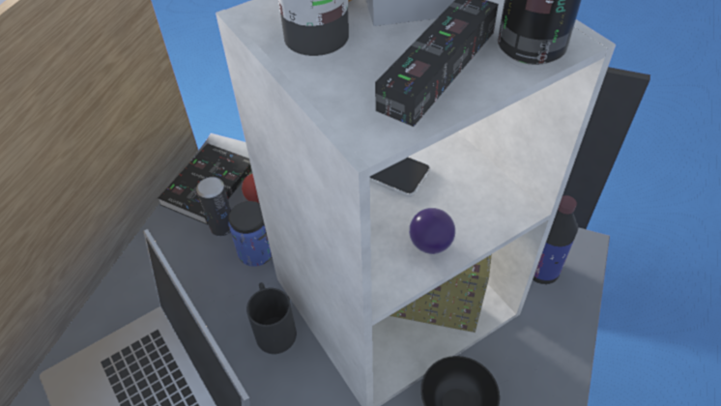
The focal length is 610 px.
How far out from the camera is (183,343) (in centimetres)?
108.7

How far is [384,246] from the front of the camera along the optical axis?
87.7cm

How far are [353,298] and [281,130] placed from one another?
23.1 cm

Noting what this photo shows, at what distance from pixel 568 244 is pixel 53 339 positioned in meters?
1.013

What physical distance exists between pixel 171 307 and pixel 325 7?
0.635m

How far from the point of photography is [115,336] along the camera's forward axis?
112.3 centimetres

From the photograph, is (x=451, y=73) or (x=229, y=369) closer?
(x=451, y=73)

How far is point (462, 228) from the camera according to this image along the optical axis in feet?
2.934

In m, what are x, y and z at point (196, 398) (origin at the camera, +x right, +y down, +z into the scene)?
(-0.280, 0.334, 1.046)

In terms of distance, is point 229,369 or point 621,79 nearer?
point 229,369

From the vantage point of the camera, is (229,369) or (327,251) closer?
(327,251)

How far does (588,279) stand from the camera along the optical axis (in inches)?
47.00

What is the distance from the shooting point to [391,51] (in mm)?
684

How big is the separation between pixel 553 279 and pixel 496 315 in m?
0.141

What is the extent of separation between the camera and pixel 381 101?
606 mm

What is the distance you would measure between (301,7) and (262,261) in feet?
2.220

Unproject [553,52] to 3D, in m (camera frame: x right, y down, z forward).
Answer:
(0.204, -0.159, 0.647)

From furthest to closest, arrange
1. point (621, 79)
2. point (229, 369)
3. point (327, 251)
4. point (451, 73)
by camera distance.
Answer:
point (621, 79) → point (229, 369) → point (327, 251) → point (451, 73)

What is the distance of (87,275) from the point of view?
127.0 centimetres

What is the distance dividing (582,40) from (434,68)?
0.668ft

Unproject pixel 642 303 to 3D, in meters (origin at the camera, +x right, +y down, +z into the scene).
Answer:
(0.997, 0.353, 2.188)

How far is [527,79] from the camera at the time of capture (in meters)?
0.648

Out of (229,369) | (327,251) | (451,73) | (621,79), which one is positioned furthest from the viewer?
(621,79)
